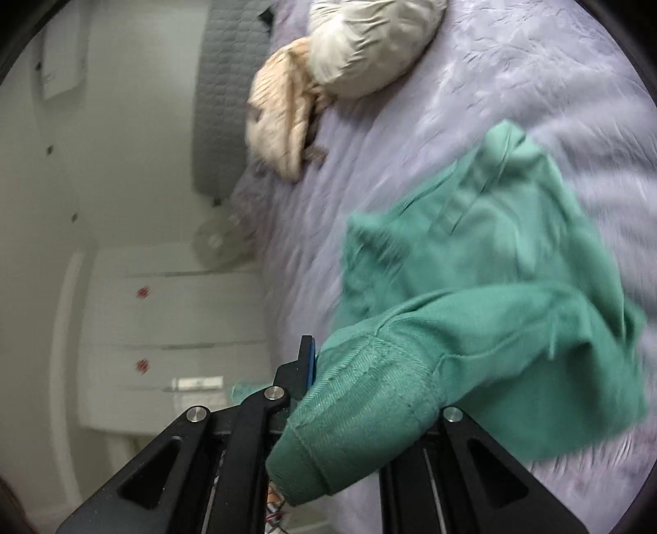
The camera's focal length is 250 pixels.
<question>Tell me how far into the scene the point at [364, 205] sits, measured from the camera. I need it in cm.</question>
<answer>About 39.9 centimeters.</answer>
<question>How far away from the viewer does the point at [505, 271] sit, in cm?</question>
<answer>About 16.9 centimeters.</answer>
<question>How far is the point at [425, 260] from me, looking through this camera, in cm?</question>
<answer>About 25.3 centimeters.</answer>
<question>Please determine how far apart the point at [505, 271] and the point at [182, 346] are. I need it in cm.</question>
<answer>About 224.4 centimeters.</answer>
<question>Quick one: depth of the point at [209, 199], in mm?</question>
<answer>About 1941 millimeters.</answer>
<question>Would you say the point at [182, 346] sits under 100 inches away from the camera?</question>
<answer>Yep.</answer>
